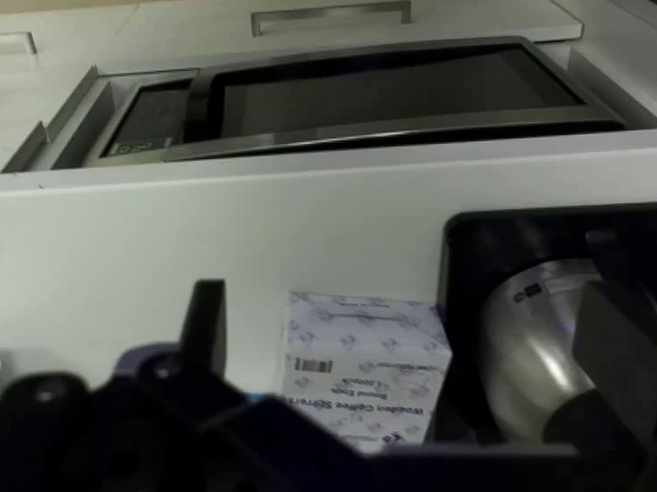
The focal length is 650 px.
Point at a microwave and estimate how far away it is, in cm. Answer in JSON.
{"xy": [455, 90], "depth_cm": 76.2}
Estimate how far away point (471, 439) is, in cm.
65.5
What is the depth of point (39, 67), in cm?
97.2
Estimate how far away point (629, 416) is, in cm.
13.7
